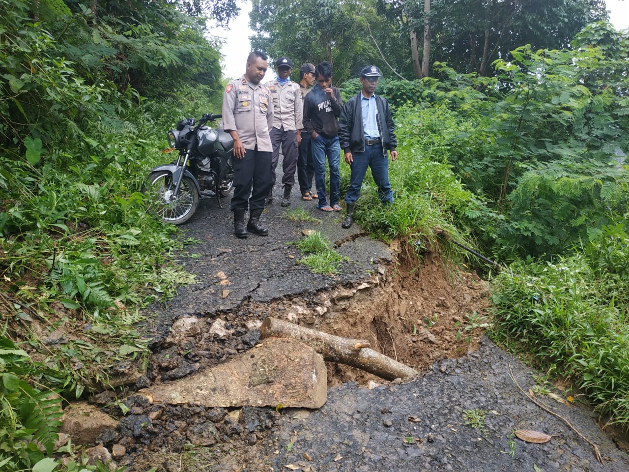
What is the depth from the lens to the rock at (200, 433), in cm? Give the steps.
Opposite edges: (186, 433), (217, 433)
Actual span parallel to the image plane ≈ 18.7 cm
Apparent span = 217 − 186 = 31 px
Focal length ≈ 400 px
Distance = focal length × actual span / apparent span = 400 × 18.7 / 31 = 241.3 cm
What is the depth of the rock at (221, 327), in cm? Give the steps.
Opposite edges: (213, 322), (227, 336)
Actual span parallel to the image plane ≈ 15.6 cm
Apparent span = √((227 − 213)² + (336 − 322)²) = 20 px
Distance = focal length × actual span / apparent span = 400 × 15.6 / 20 = 312.0 cm
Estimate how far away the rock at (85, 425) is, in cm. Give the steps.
Opposite edges: (72, 403), (113, 429)
Actual span parallel to the image plane ≈ 27.1 cm
Apparent span = √((113 − 72)² + (429 − 403)²) = 49 px
Distance = focal length × actual span / apparent span = 400 × 27.1 / 49 = 221.2 cm
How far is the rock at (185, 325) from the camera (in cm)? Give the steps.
Opposite edges: (172, 325), (197, 323)
Actual span parallel to the image plane ≈ 19.4 cm
Apparent span = √((197 − 172)² + (325 − 323)²) = 25 px
Distance = focal length × actual span / apparent span = 400 × 19.4 / 25 = 310.4 cm
